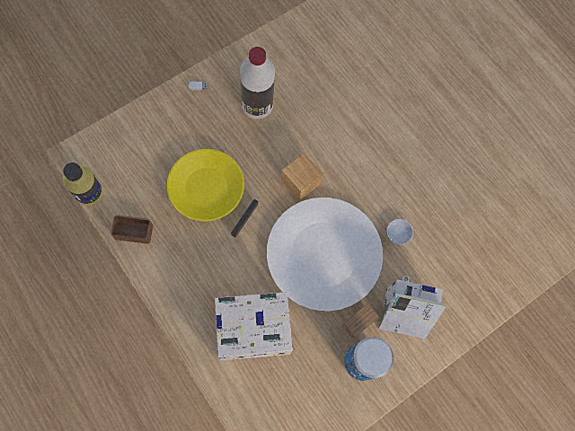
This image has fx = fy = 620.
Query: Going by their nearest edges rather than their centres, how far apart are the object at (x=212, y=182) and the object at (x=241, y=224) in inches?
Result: 0.8
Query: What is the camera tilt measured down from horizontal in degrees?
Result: 73
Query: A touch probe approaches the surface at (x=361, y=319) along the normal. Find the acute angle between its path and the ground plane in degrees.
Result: 90
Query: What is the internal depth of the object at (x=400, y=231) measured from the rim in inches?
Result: 0.5
